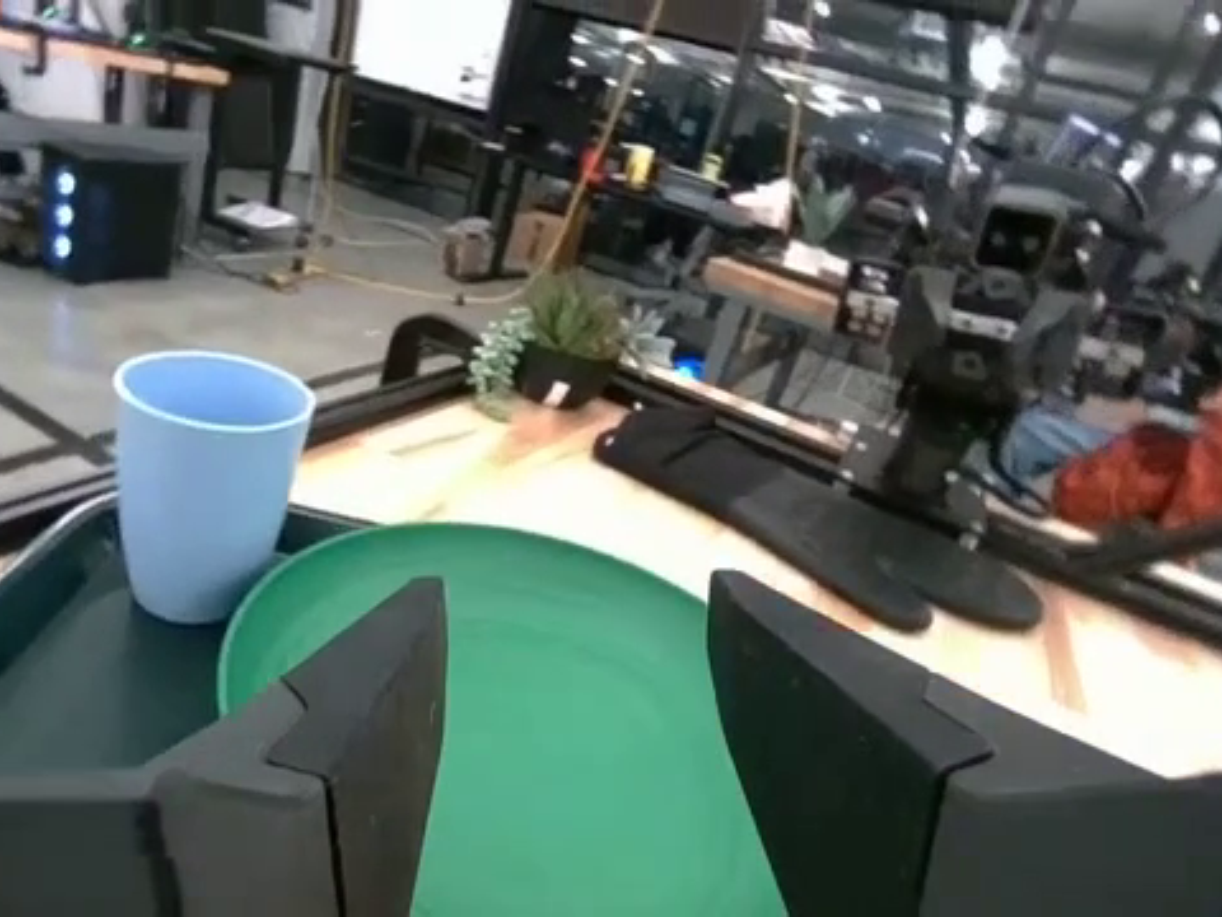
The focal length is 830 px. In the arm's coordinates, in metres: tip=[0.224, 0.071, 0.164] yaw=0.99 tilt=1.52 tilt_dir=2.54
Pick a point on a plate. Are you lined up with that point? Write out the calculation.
Plate: pixel (589, 824)
Where the gripper would land if lowered vertically: below the picture
Offset right in the picture ≈ 0.069 m
Offset up in the picture ≈ 0.137 m
Picture right, in the arm's axes = (cos(yaw), sin(yaw)) = (cos(0.99), sin(0.99)) = (0.549, 0.836)
Picture up, in the arm's axes = (-sin(yaw), cos(yaw)) = (-0.836, 0.549)
Move = offset right × picture right + offset up × picture up = 0.069 × (0.549, 0.836) + 0.137 × (-0.836, 0.549) = (-0.077, 0.133) m
Target = tip + move = (0.224, 0.071) + (-0.077, 0.133) = (0.147, 0.204) m
Length of the move = √((-0.077)² + 0.133²) = 0.154 m
Lined up (within 0.02 m)? 0.154 ≥ 0.02, so no
